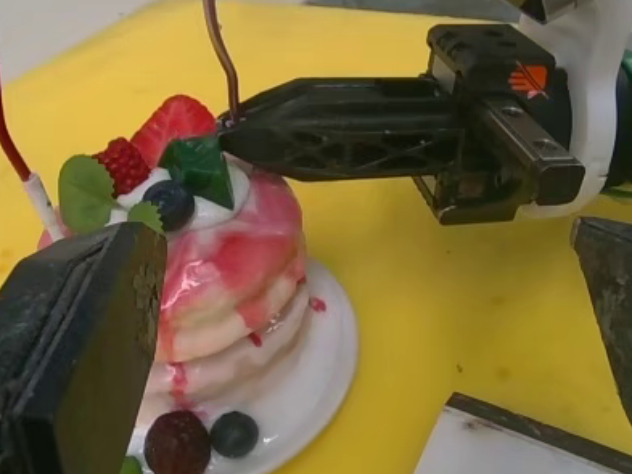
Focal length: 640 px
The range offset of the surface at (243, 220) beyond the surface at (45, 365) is 126 millimeters.
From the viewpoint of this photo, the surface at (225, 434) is 195 millimeters away.
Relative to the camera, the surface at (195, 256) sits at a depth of 177 millimeters.
